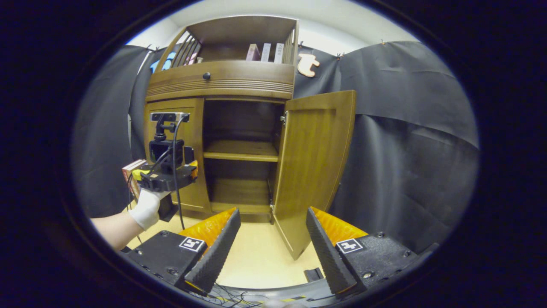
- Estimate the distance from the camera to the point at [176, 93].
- 32.8 cm
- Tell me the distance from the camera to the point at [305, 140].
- 31.7 cm
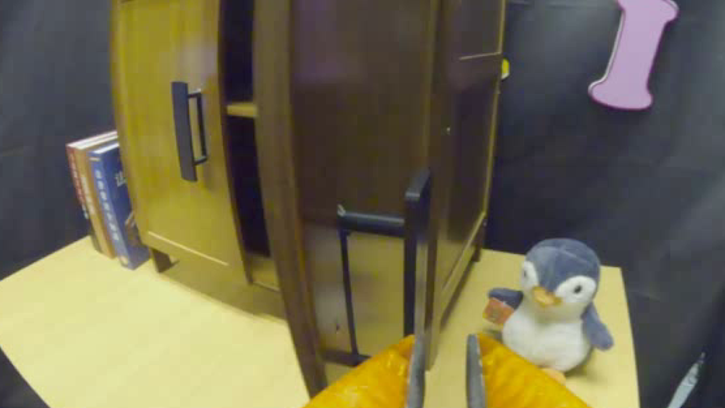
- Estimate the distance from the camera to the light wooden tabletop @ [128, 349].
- 56.7 cm
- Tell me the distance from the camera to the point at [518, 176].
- 89.8 cm
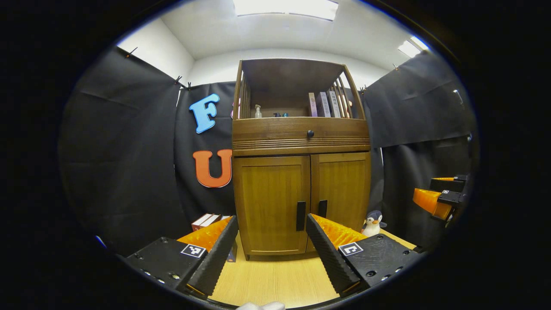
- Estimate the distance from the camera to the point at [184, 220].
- 71.3 cm
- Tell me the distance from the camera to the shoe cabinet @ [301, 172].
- 45.3 cm
